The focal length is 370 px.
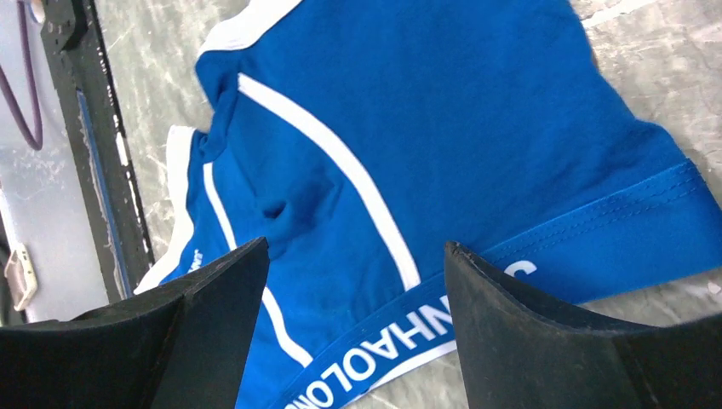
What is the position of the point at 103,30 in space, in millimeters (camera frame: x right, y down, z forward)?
(-238, -155, 329)

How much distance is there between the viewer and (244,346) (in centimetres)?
12.3

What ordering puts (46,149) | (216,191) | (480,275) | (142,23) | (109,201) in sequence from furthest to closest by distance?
(46,149), (109,201), (142,23), (216,191), (480,275)

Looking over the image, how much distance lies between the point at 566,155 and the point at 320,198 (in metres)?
0.116

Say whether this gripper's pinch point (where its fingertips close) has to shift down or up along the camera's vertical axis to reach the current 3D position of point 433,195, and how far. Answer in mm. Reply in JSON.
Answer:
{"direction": "up", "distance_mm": 22}

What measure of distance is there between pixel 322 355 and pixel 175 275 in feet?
0.499

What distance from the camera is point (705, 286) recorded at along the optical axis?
4.48 inches

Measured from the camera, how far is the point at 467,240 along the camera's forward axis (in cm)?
15.3

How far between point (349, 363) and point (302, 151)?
0.115m

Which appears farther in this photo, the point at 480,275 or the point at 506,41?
the point at 506,41

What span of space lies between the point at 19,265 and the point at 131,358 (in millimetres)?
750

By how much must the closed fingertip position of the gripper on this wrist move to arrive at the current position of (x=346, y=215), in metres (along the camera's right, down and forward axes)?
(-0.005, -0.012, 0.039)

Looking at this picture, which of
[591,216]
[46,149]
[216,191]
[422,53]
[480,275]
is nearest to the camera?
[480,275]

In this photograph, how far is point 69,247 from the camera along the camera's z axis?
0.463m

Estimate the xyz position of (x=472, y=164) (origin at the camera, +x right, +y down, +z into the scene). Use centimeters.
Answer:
(4.2, -1.5, 14.7)

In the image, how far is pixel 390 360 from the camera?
18.5 cm

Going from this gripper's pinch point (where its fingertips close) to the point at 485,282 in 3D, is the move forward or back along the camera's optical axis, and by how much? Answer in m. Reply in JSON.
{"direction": "back", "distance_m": 0.052}

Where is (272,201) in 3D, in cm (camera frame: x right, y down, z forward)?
(-5.3, -0.1, 20.5)

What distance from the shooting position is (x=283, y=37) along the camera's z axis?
19.0 centimetres

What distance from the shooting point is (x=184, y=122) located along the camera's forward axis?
0.894 feet

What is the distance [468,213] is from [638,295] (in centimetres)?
6.4

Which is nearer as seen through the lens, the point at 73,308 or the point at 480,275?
the point at 480,275

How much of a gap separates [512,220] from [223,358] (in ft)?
0.362

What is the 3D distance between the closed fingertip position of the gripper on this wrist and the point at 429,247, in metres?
0.036

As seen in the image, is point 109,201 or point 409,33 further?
point 109,201

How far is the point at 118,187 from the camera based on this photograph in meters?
0.355

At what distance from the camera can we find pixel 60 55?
38.2 centimetres
